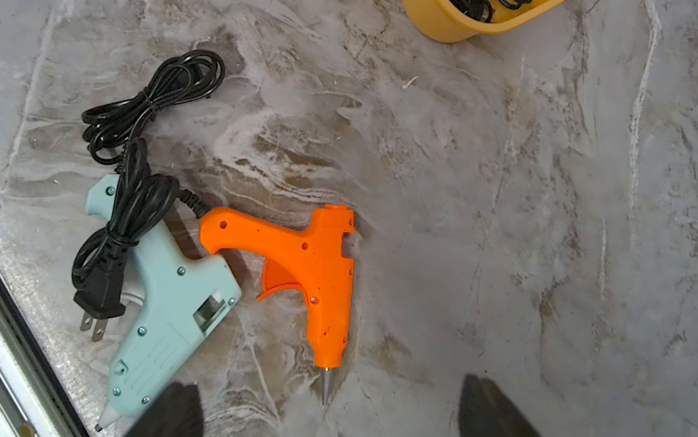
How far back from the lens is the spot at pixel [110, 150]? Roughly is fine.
~11 in.
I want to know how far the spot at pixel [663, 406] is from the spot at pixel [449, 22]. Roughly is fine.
~15 in.
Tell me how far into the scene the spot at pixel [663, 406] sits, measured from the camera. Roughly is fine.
~18 in.
